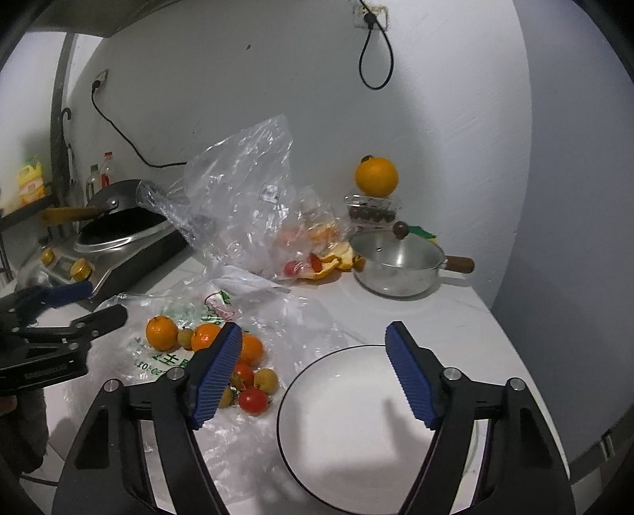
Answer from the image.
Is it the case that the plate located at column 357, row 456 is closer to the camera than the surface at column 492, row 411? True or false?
false
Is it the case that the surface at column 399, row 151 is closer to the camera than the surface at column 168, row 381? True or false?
false
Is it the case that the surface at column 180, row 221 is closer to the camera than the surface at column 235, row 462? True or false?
false
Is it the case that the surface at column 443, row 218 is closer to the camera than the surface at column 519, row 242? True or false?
false
